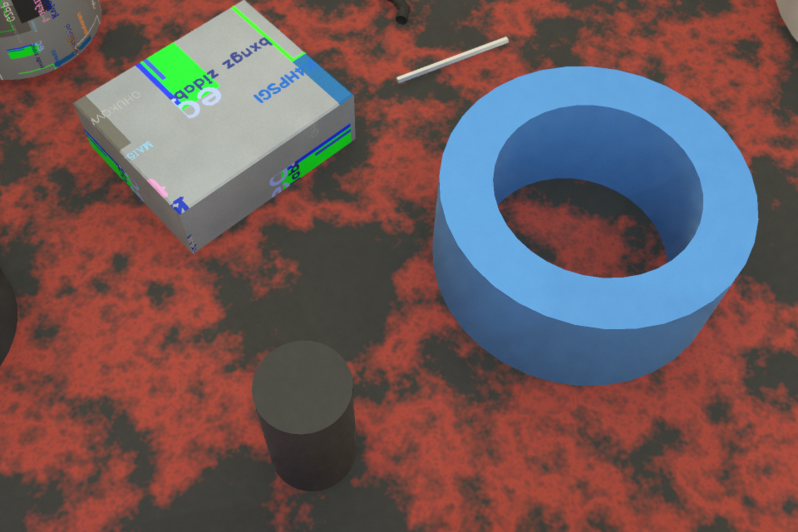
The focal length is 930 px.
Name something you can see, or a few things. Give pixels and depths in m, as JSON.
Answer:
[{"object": "box", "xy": [218, 123], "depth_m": 0.371}]

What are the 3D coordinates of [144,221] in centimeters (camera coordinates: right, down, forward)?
(-10.5, -1.8, 38.3)

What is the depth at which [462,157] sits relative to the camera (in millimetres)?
343

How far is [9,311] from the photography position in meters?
0.351

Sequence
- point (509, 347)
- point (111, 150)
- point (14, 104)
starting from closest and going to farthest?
1. point (509, 347)
2. point (111, 150)
3. point (14, 104)

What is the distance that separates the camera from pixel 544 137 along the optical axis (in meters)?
0.370

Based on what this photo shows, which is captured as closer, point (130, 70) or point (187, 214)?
point (187, 214)

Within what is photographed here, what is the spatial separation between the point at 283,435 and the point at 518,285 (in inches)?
3.71

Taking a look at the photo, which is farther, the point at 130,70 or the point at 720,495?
the point at 130,70

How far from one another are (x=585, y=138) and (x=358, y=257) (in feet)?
0.338

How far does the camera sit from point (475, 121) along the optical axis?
352mm

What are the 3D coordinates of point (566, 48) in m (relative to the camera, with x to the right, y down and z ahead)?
(0.078, -0.101, 0.436)

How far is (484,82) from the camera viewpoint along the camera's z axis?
42.4 cm

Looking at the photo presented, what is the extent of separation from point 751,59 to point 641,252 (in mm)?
124

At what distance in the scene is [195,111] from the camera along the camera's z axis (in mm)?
374

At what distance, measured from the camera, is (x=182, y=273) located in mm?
371

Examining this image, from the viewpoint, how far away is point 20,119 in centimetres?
40.8

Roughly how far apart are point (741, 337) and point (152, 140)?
9.53 inches
